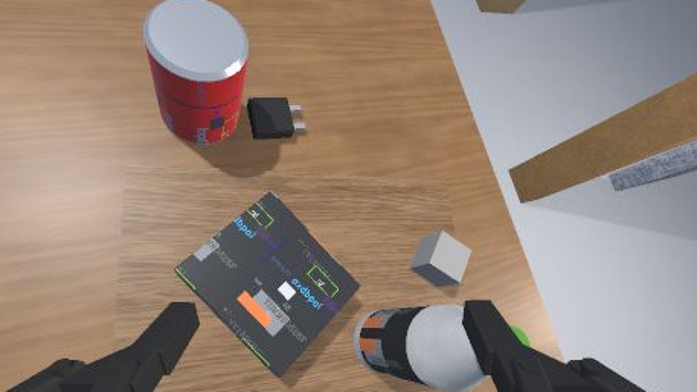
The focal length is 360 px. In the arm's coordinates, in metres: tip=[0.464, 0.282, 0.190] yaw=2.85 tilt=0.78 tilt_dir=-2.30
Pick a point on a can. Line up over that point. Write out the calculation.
Can: at (197, 68)
Going straight down, the gripper lands at: (259, 319)
Offset right in the picture: about -0.062 m
Offset up in the picture: about 0.176 m
Picture right, in the arm's axes = (cos(yaw), sin(yaw)) = (cos(2.85), sin(2.85)) = (-0.958, 0.287)
Picture up, in the arm's axes = (-sin(yaw), cos(yaw)) = (-0.287, -0.958)
Move = offset right * picture right + offset up * picture up = -0.062 * (-0.958, 0.287) + 0.176 * (-0.287, -0.958) = (0.009, -0.186) m
New position = tip + move = (0.464, 0.282) + (0.009, -0.186) = (0.473, 0.096) m
Distance to move = sqrt(0.009^2 + (-0.186)^2) = 0.186 m
Lined up before the move (within 0.02 m)? 0.186 >= 0.02, so no
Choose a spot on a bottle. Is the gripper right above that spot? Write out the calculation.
Bottle: at (421, 347)
Going straight down, the gripper lands at: (259, 319)
Offset right in the picture: about 0.100 m
Offset up in the picture: about -0.019 m
Picture right, in the arm's axes = (cos(yaw), sin(yaw)) = (cos(2.85), sin(2.85)) = (-0.958, 0.287)
Picture up, in the arm's axes = (-sin(yaw), cos(yaw)) = (-0.287, -0.958)
Move = offset right * picture right + offset up * picture up = 0.100 * (-0.958, 0.287) + (-0.019) * (-0.287, -0.958) = (-0.090, 0.047) m
New position = tip + move = (0.464, 0.282) + (-0.090, 0.047) = (0.374, 0.329) m
Distance to move = sqrt((-0.090)^2 + 0.047^2) = 0.102 m
Lined up (within 0.02 m)? 0.102 >= 0.02, so no
